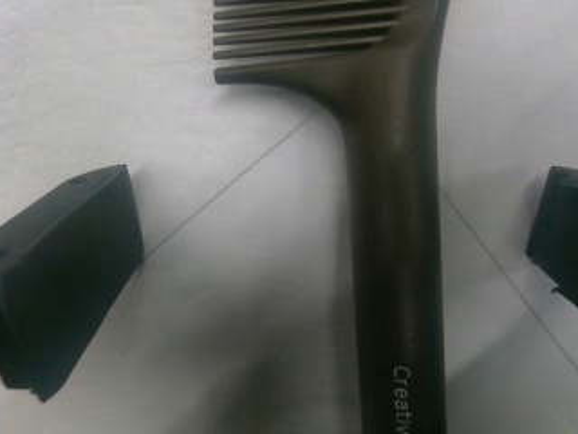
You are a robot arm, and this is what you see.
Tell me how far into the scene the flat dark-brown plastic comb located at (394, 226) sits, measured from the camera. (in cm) 7.6 cm
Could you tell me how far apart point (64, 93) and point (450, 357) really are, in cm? 11.2 cm
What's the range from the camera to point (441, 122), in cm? 8.8 cm
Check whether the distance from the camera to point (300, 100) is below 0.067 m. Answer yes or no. no
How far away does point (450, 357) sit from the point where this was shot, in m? 0.097 m
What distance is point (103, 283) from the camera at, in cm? 7.1 cm
